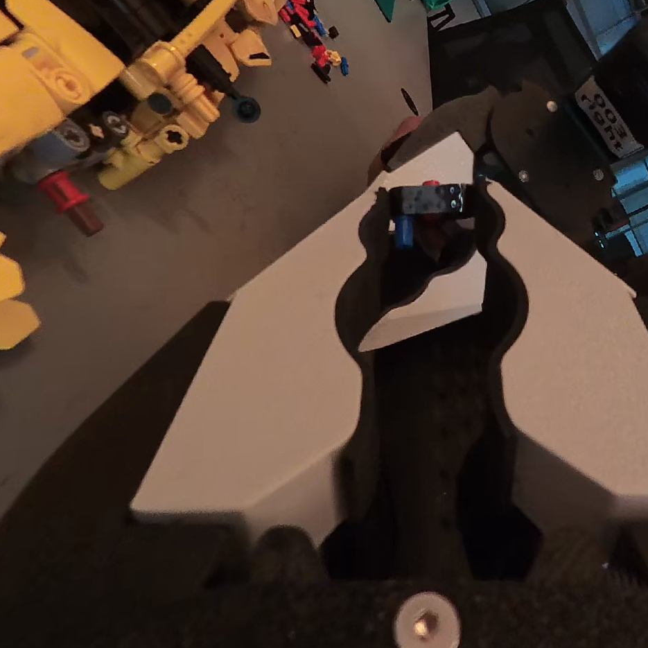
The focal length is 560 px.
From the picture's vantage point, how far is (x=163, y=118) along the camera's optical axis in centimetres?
16.8

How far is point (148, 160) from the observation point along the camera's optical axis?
16.9 cm

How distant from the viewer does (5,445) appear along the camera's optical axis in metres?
0.130

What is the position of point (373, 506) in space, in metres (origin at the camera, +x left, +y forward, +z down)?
(-0.020, 0.211, 0.062)

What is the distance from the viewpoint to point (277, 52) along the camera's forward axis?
0.330 metres

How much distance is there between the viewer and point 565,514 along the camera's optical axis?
0.068m

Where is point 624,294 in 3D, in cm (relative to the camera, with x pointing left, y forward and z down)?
(-5.1, 8.8, -0.5)

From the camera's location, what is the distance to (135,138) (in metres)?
0.165

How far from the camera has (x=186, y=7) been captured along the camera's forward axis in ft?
0.635

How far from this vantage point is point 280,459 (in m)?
0.074

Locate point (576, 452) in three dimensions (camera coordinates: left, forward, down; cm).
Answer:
(-3.1, 6.7, 1.6)

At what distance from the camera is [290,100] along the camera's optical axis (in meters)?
0.317
